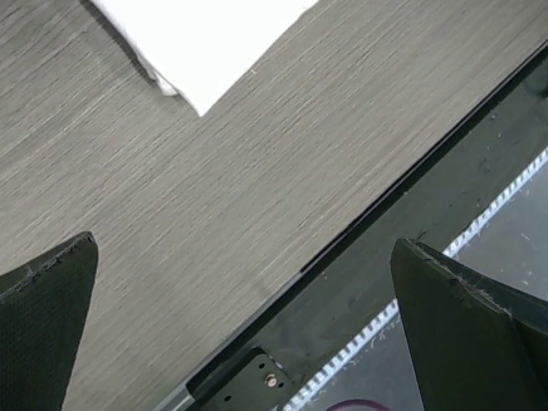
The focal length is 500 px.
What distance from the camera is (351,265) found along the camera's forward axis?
0.464 metres

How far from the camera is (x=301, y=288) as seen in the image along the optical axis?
0.442 metres

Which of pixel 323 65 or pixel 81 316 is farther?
pixel 323 65

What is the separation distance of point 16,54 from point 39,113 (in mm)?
34

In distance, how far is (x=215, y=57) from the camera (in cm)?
28.6

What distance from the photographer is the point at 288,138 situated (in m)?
0.368

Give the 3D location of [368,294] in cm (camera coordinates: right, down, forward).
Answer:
(9.3, 8.7, 49.3)

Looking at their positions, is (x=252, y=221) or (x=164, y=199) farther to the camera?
(x=252, y=221)

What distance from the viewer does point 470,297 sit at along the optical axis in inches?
3.90

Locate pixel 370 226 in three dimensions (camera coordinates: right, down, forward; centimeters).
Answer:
(8.8, 1.9, 45.8)

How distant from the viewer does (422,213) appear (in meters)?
0.489

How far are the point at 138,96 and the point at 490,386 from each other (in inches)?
10.10

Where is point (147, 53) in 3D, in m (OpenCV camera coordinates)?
(-0.069, -0.083, 0.262)

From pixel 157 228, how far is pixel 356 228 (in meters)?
0.189

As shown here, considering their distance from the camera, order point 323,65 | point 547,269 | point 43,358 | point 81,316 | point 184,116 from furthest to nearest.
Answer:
1. point 547,269
2. point 323,65
3. point 184,116
4. point 81,316
5. point 43,358

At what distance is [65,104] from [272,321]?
0.256 m

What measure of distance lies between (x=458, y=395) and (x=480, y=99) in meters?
0.422

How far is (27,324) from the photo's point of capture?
0.332 feet

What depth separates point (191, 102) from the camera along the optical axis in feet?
0.901

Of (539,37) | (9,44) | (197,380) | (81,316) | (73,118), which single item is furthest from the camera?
(539,37)

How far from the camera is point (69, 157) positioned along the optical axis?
28.8cm

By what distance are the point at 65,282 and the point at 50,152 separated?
0.600 ft

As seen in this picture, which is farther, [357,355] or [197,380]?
[357,355]
